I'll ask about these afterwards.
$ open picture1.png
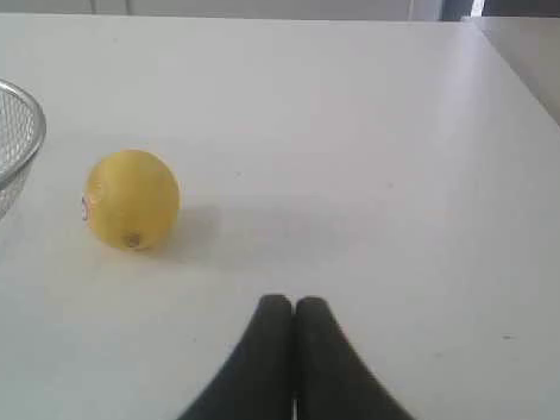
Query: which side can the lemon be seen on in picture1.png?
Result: left
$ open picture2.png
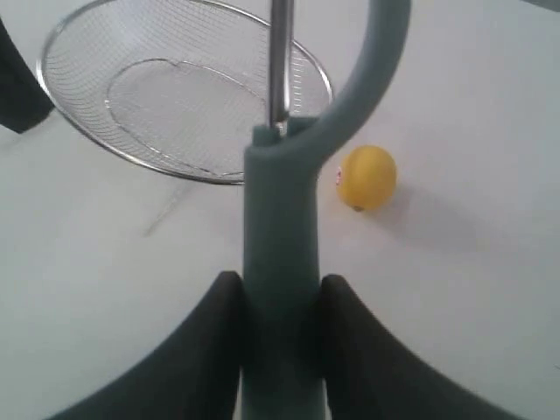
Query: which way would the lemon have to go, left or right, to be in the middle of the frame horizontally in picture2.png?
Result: left
